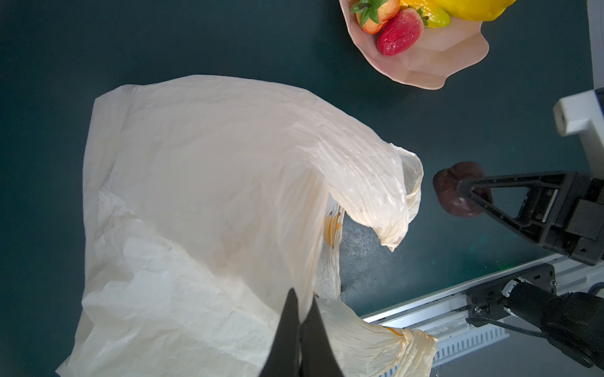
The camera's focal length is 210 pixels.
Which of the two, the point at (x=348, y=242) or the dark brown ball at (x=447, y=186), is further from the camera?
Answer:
point at (x=348, y=242)
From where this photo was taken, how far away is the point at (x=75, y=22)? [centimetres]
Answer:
27.9
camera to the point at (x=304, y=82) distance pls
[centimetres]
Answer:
32.9
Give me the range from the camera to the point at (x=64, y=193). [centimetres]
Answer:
29.0
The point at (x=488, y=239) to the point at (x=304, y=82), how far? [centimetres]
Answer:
43.0
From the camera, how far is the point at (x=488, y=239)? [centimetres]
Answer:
39.8
